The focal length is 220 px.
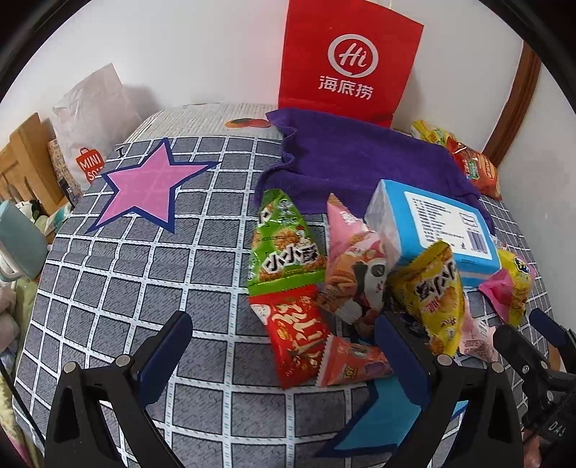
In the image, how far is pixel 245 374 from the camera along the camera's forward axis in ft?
0.449

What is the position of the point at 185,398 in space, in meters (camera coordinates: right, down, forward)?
(-0.069, 0.104, 0.119)

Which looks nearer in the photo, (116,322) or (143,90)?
(116,322)

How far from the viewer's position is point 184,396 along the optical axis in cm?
11.9

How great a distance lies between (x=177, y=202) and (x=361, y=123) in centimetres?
32.4

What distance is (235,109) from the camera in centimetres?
38.3

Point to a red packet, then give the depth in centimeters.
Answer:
(295,338), 14.2 centimeters

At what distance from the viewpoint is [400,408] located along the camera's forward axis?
12.4cm

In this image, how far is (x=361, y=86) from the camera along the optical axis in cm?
28.8

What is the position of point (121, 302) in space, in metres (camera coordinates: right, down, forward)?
(-0.143, 0.046, 0.152)

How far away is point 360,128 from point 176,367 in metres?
0.418

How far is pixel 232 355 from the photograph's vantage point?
0.145 m

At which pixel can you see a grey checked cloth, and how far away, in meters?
(143,288), 0.164 meters

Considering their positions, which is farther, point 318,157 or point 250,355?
point 318,157

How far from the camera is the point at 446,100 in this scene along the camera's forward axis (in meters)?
0.362

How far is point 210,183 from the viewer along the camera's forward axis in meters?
0.243

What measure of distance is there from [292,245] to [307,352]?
80 mm

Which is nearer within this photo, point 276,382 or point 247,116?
point 276,382

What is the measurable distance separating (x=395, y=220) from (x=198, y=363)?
19.0 cm
